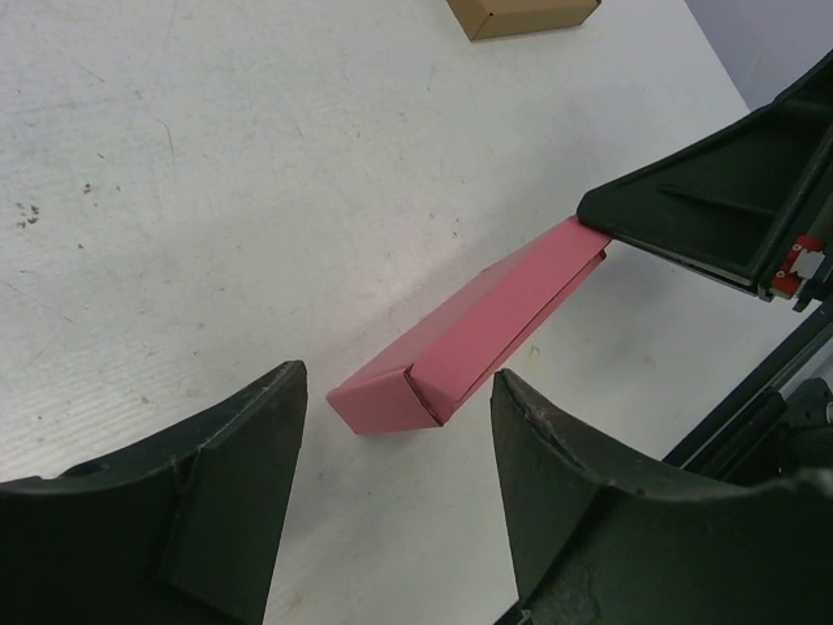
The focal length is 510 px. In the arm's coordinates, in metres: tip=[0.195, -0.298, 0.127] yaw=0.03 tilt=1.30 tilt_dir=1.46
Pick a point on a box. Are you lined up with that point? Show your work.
Box: pixel (414, 384)
Spot straight below the gripper: (302, 431)
Offset right in the picture: about 0.019 m
Offset up in the picture: about 0.007 m
Picture right, in the arm's axes = (cos(yaw), sin(yaw)) = (cos(0.03), sin(0.03)) = (1.000, 0.030)
Picture up, in the arm's axes = (-sin(yaw), cos(yaw)) = (-0.030, 1.000)
Move = offset right * picture right + offset up * picture up = 0.019 * (1.000, 0.030) + 0.007 * (-0.030, 1.000) = (0.019, 0.008) m
Target = tip + move = (0.195, -0.298) + (0.019, 0.008) = (0.214, -0.290) m
Length of the move = sqrt(0.019^2 + 0.008^2) = 0.021 m
Lined up (within 0.02 m)? 0.021 >= 0.02, so no
